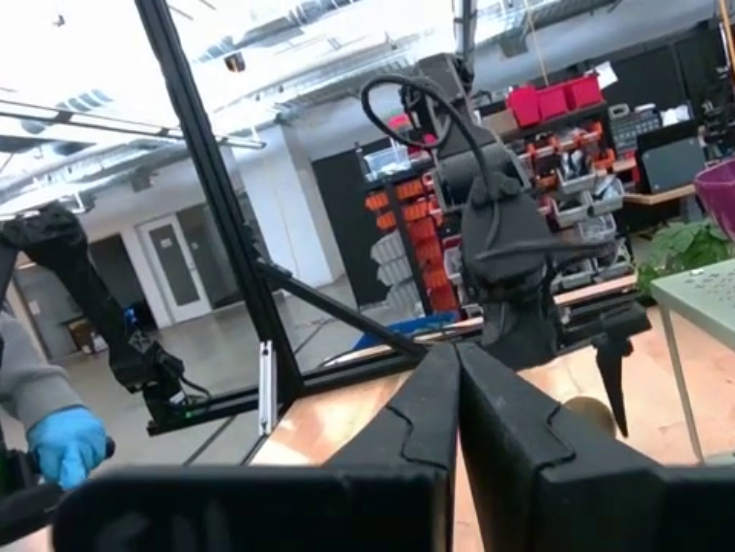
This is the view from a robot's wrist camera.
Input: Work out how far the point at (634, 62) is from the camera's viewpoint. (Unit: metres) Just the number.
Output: 4.303
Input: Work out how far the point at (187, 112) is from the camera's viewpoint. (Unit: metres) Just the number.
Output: 0.780
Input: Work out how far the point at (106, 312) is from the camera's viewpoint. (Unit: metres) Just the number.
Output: 0.795
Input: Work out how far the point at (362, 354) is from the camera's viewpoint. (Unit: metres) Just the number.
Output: 0.879
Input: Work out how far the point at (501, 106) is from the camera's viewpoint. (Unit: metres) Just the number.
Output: 2.344
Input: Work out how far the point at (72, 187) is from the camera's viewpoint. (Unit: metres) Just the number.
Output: 5.069
